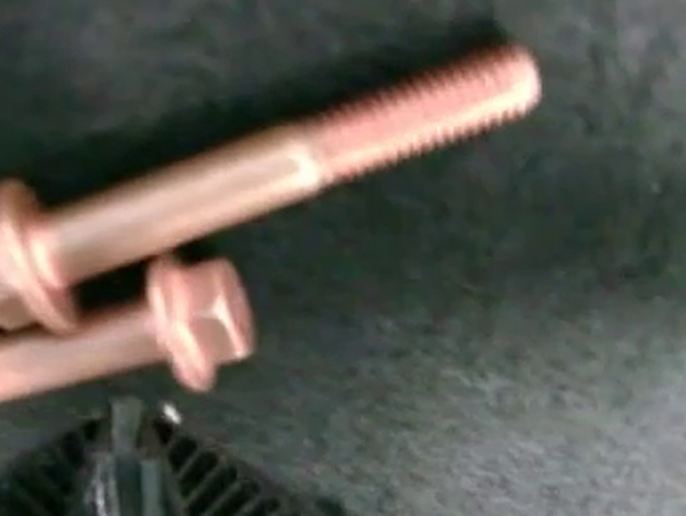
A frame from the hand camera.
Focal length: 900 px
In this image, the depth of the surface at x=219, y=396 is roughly 14.6 cm.
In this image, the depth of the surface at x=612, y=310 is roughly 13.9 cm.
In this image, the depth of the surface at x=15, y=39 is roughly 11.8 cm.
